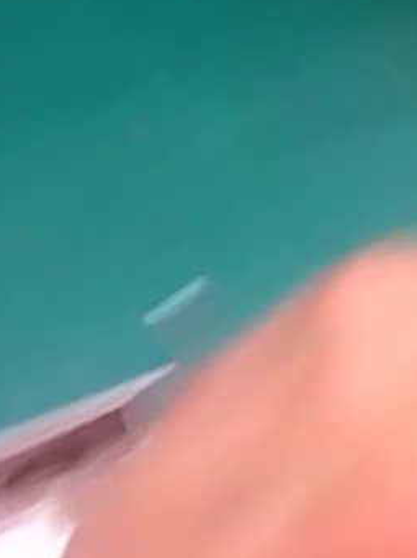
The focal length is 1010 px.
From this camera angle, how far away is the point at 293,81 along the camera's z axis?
1.389ft

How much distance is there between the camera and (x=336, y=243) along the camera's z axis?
423 mm

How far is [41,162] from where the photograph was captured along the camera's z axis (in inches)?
16.00

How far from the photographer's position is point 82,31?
415 mm

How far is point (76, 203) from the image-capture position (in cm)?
41.0

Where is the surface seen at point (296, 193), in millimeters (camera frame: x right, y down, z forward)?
(37, -36, 423)

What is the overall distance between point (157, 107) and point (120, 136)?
2.1 centimetres

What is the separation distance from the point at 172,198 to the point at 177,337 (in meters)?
0.06

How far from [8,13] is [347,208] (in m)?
0.16

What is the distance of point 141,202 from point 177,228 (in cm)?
1.8

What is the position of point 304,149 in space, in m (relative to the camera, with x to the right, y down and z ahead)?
(0.041, -0.054, 0.422)

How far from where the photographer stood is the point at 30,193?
0.40 m

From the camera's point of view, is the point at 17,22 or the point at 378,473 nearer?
the point at 378,473

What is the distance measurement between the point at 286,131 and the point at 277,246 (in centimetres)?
4.9

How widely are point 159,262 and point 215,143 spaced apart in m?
0.06

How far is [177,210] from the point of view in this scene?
42.0 centimetres

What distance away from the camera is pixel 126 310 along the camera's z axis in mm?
409

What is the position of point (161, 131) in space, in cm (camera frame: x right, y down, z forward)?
(-2.0, -6.2, 42.1)

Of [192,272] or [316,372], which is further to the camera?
[192,272]

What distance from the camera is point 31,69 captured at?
40.8 cm
